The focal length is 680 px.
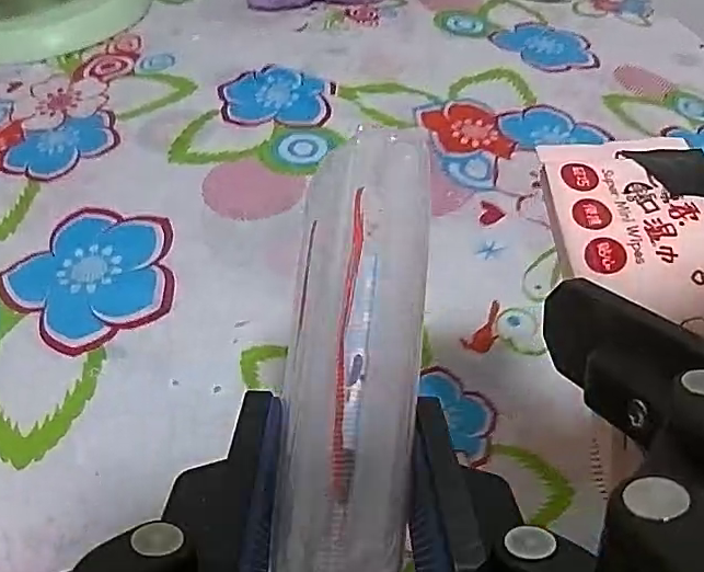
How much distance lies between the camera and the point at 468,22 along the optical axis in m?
0.51

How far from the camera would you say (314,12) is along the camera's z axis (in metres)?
0.52

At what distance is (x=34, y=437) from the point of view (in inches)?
9.10

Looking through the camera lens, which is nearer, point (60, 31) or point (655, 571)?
point (655, 571)

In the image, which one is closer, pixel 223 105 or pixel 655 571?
pixel 655 571

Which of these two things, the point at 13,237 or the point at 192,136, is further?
the point at 192,136

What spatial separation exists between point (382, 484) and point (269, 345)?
6.84 inches

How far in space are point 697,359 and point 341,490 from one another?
57 mm

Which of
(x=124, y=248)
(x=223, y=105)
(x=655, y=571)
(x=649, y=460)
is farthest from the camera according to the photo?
(x=223, y=105)

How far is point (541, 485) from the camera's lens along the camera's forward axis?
22.5 cm

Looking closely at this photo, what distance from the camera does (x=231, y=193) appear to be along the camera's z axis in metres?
0.34

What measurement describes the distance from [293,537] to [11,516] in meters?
0.16

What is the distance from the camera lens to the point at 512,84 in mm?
436

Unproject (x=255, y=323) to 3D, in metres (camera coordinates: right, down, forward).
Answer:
(-0.040, 0.016, 0.277)

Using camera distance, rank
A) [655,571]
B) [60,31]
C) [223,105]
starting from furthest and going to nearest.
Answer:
1. [60,31]
2. [223,105]
3. [655,571]

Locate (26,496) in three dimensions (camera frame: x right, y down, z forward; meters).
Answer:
(-0.115, 0.077, 0.213)

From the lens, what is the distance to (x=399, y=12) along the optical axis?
522mm

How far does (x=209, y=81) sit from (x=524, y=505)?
334mm

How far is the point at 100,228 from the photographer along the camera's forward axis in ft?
1.05

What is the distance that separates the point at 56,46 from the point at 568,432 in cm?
44.7

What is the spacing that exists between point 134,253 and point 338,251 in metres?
0.21

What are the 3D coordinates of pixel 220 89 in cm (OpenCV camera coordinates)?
(-8.5, -12.7, 41.9)

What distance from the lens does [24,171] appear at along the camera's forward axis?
1.156ft
